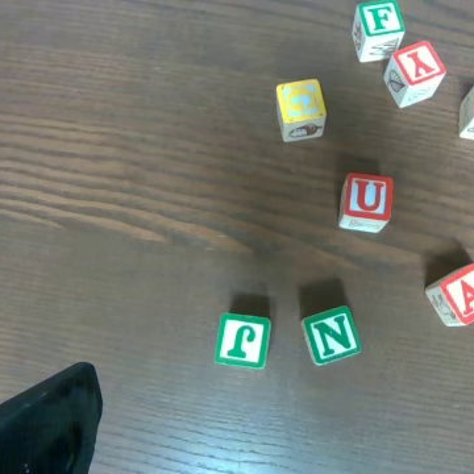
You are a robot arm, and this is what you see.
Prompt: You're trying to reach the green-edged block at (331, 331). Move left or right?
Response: The green-edged block at (331, 331)? right.

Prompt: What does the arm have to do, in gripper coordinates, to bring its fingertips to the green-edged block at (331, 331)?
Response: You'd move 2.3 cm right, 9.1 cm down and 13.6 cm forward.

